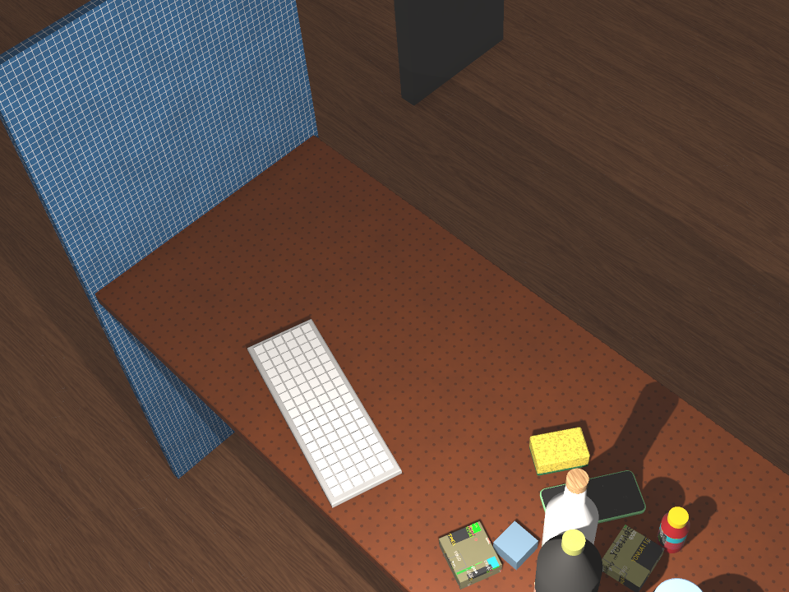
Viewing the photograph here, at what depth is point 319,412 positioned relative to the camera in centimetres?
189.6

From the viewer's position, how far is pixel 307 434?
1.871 meters

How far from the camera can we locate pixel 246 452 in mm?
2745

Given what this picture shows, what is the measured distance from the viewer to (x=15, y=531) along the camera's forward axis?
2.655 meters

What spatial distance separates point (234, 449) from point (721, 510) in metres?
1.360

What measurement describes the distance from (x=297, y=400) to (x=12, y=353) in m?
1.370

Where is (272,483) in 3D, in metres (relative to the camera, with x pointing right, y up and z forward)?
(-0.300, -0.462, 2.688)

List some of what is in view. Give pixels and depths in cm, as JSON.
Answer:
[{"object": "box", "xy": [631, 558], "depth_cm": 169.2}]

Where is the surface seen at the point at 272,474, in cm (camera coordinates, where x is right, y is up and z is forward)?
(-30.2, -44.0, 270.4)

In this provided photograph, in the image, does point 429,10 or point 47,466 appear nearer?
point 47,466

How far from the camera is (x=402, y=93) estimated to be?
135.62 inches

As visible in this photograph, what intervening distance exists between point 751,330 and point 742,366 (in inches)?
4.69

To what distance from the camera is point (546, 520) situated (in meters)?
1.570

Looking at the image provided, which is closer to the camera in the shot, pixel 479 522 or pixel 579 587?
pixel 579 587

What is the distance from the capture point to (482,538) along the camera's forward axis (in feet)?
5.662

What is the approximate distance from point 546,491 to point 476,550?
162mm

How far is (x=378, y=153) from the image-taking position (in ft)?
10.931

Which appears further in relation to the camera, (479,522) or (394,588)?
(394,588)
